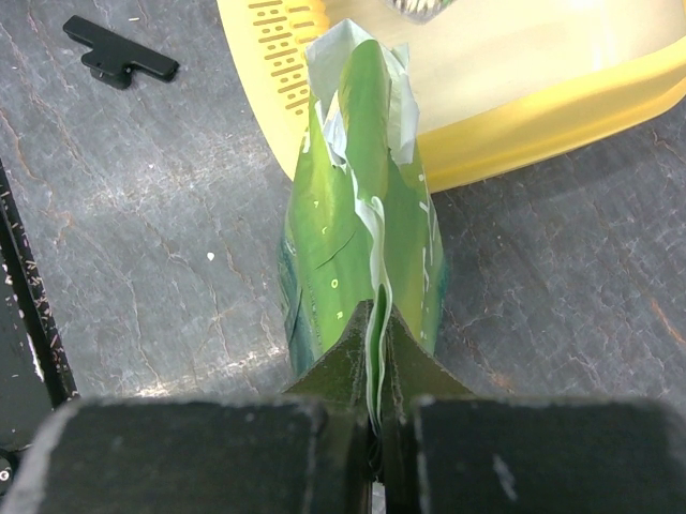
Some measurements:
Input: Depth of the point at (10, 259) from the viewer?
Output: About 0.441 m
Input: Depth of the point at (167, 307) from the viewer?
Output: About 0.435 m
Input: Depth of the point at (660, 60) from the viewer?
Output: About 0.285 m
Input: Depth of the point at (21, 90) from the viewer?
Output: About 0.443 m
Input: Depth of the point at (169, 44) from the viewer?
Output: About 0.440 m
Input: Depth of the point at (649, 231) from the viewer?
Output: About 0.423 m
